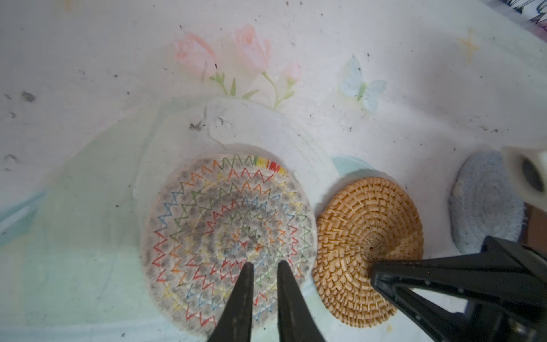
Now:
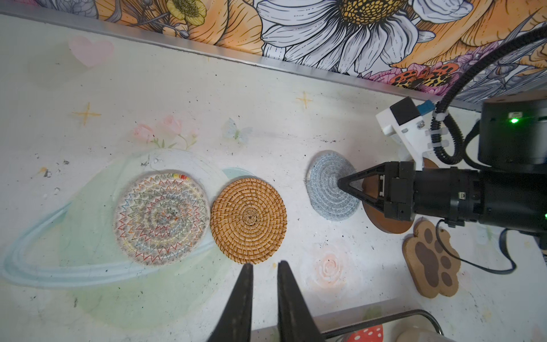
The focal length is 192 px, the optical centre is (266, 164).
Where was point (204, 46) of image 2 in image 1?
out of view
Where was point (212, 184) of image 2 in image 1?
[314, 184]
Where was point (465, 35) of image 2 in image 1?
out of view
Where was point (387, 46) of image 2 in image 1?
out of view
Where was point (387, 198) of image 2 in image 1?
out of view
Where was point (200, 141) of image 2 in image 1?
[300, 94]
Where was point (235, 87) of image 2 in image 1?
out of view
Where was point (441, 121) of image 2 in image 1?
out of view
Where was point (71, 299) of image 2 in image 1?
out of view
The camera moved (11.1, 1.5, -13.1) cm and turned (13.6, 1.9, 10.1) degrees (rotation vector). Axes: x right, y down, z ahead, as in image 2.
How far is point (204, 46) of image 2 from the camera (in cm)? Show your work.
Match in image 1: out of view, so can't triangulate
Depth by eye ≈ 34.9 cm
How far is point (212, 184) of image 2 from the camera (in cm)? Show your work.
Match in image 1: (314, 184)
Lens distortion: small
Corrected for the turn = (314, 184) rotated by (-13.6, -1.9, -10.1) degrees = (316, 223)
Shift in x = 316 − 212 = 104 px
Pixels from centre = 316 − 266 = 50 px
Depth = (focal length × move right − pixels from centre × move ahead) ÷ shift = (192 × 11.1 − 50 × (-13.1)) ÷ 104 = (2131.2 − (-655)) ÷ 104 = 2786.2 ÷ 104 = 26.8 cm
